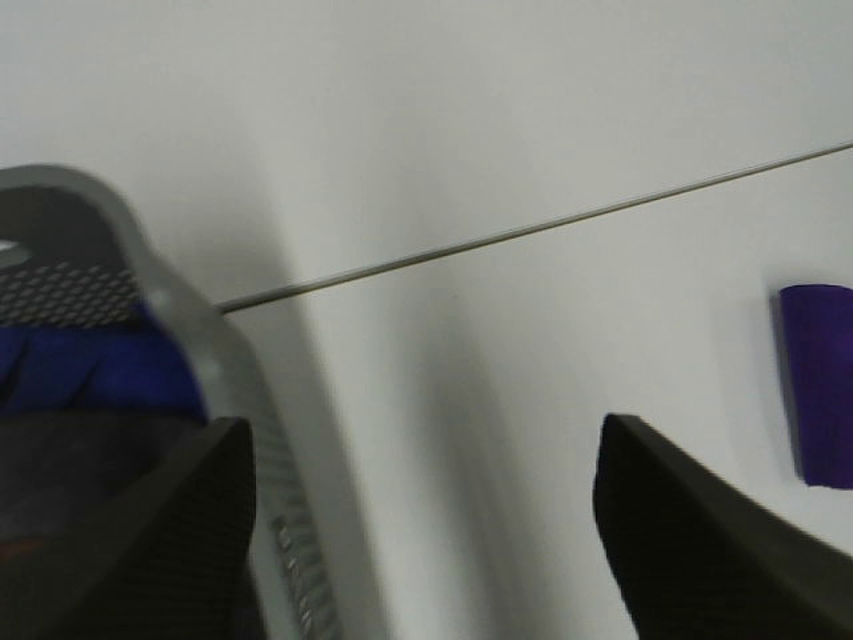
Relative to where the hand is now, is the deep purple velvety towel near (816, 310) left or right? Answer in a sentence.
To reach the deep purple velvety towel near (816, 310), the hand has to go right.

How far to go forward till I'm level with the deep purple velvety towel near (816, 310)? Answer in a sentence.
In the pointing direction, the distance still to close between the jaws and the deep purple velvety towel near (816, 310) is 0.266 meters.

